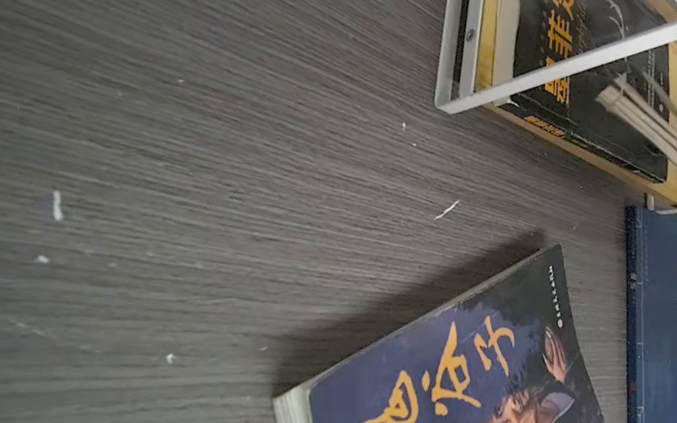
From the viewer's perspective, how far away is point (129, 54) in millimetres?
244

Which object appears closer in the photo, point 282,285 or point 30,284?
point 30,284

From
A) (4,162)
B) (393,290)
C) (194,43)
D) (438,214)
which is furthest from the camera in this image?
(438,214)

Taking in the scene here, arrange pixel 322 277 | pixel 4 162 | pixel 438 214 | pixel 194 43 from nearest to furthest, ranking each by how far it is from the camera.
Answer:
pixel 4 162 → pixel 194 43 → pixel 322 277 → pixel 438 214

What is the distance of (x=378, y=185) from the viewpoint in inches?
11.79

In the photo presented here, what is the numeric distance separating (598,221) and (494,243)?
0.133 metres

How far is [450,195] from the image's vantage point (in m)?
0.327

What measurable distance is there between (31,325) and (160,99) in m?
0.088

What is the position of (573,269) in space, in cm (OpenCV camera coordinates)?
(18.5, 4.5, 38.7)

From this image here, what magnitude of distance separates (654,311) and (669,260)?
0.056m

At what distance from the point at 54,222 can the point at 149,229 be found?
0.029m

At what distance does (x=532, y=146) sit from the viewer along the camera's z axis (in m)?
0.373

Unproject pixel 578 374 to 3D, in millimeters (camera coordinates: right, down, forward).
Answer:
(171, 111, 353)

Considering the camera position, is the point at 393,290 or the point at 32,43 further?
the point at 393,290

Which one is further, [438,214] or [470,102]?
[438,214]

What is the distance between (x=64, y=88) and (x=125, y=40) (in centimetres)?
2.9

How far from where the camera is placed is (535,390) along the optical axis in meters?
0.328

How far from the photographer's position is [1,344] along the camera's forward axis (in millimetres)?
221

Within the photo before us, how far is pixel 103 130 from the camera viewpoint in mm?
238

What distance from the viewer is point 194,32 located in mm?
257

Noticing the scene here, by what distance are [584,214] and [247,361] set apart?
11.12 inches

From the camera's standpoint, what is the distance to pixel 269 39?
27.4cm

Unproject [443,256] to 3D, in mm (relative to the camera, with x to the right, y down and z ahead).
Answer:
(66, 26, 321)
